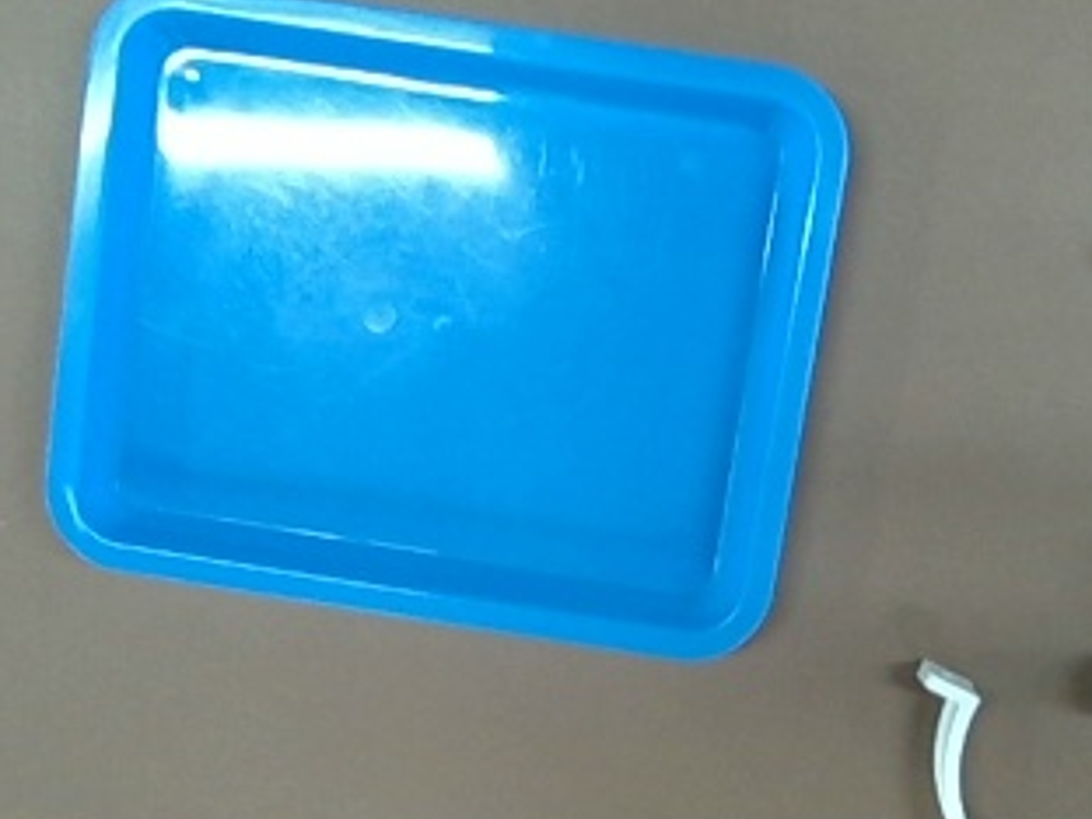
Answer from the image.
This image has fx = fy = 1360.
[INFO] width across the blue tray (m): 0.332
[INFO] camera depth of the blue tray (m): 0.626
